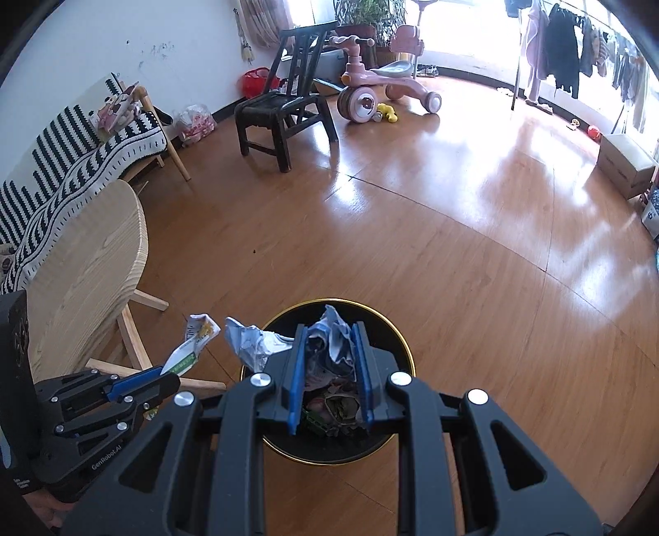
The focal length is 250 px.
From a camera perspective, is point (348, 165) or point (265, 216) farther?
point (348, 165)

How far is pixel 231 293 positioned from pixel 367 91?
121.2 cm

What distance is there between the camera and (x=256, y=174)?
109.8cm

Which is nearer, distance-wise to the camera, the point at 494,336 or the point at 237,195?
the point at 494,336

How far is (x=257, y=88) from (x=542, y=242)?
2255 millimetres

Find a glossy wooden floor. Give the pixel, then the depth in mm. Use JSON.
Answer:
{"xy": [453, 248], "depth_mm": 714}

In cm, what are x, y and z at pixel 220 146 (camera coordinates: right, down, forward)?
(-72.1, -81.9, 141.2)

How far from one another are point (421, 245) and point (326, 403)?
1.717ft

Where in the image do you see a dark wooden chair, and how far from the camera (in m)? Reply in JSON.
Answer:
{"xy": [284, 110], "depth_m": 0.878}

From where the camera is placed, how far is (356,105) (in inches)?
45.01

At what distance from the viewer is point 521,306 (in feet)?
1.869

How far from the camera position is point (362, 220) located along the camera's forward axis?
825mm

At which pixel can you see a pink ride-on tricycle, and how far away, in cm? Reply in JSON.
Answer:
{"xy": [383, 82], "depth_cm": 110.6}

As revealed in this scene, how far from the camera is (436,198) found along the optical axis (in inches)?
33.25

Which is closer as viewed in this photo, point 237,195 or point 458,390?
point 458,390

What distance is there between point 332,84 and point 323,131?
898mm

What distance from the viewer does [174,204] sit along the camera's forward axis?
1108mm

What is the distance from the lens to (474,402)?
60mm

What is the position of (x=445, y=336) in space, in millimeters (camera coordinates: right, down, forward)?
(287, 164, 571)

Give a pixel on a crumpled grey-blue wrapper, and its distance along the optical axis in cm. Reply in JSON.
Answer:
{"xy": [256, 343], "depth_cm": 14.0}

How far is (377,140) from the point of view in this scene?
3.701 ft
